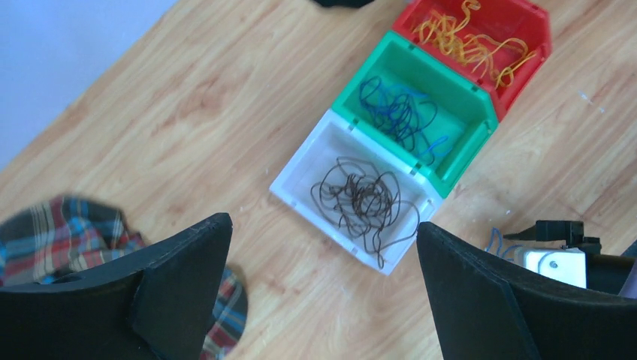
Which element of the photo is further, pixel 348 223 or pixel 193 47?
pixel 193 47

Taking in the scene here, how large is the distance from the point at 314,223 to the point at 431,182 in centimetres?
14.4

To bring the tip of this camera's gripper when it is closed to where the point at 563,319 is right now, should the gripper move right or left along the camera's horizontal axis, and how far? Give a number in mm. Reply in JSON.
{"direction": "right", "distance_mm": 43}

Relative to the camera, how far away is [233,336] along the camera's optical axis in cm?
43.5

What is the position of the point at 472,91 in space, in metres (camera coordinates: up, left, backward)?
(0.107, -0.173, -0.375)

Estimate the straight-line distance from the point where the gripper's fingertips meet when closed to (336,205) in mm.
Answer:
291

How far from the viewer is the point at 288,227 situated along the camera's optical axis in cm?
45.6

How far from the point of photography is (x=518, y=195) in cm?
43.6

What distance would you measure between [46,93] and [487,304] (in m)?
0.598

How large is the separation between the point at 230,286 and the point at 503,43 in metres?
0.470

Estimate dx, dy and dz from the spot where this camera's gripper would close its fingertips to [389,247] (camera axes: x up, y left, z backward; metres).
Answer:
(-0.061, -0.081, -0.252)

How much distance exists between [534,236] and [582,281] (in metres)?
0.101

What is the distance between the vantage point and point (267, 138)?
18.48 inches

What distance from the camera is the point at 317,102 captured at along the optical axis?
1.537 ft

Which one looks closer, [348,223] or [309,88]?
[348,223]

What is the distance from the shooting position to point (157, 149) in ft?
1.574

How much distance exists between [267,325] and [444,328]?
0.385 m

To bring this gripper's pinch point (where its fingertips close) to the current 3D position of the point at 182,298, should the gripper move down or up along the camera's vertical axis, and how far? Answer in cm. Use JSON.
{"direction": "down", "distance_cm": 1.8}

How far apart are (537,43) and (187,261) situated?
1.583 ft

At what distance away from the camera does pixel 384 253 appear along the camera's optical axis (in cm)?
40.0

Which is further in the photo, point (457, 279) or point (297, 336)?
point (297, 336)

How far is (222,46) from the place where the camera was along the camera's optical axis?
486 mm

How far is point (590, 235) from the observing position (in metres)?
0.425

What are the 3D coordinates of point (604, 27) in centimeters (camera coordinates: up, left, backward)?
(21.7, -38.9, -44.6)

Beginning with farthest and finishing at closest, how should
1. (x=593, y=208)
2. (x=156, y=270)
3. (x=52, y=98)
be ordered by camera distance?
(x=52, y=98) → (x=593, y=208) → (x=156, y=270)

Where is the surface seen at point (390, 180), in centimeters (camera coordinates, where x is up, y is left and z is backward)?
(0.4, -9.0, -44.2)

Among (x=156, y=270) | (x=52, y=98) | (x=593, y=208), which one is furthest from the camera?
(x=52, y=98)
